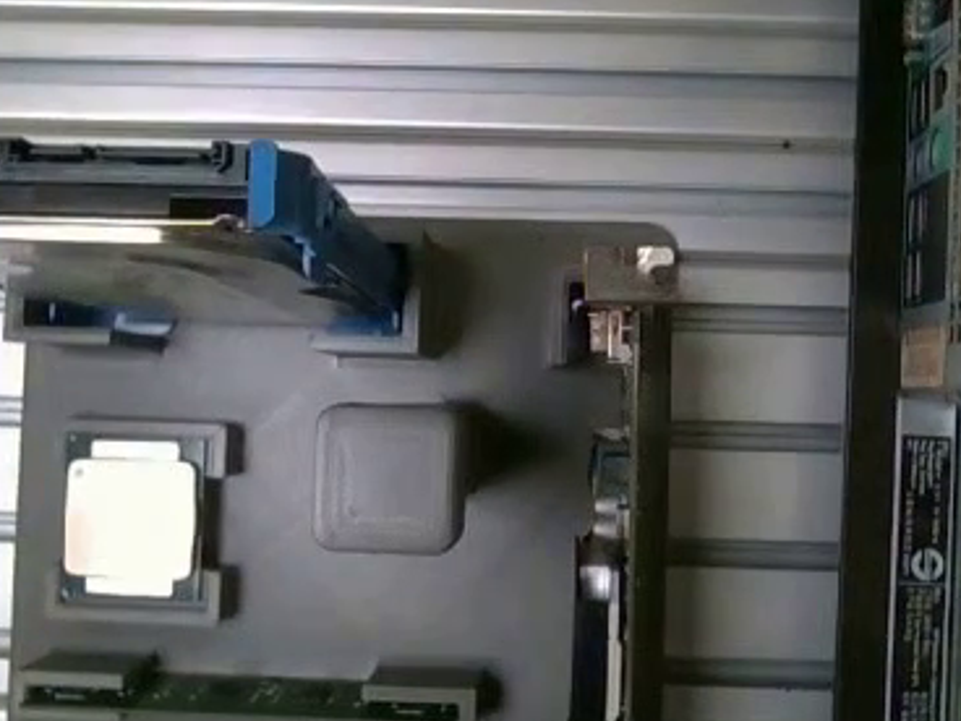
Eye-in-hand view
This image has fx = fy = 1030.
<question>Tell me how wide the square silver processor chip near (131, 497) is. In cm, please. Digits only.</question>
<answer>4.2</answer>
